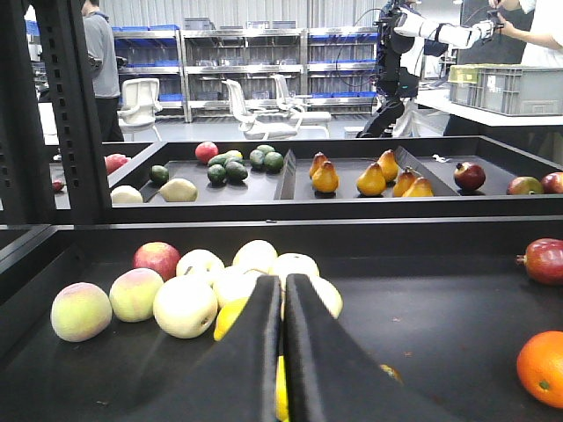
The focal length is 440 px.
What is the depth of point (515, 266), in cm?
78.9
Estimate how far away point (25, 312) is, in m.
0.65
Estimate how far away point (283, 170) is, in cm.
130.5
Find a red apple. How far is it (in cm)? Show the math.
Location: (206, 149)
Endpoints: (197, 158), (214, 144)
Apparent size = √((214 − 197)² + (158 − 144)²) = 22 px
Physical size ≈ 7.7 cm
Depth = focal length × physical size ÷ apparent size = 440 × 7.7 ÷ 22 = 154.0 cm
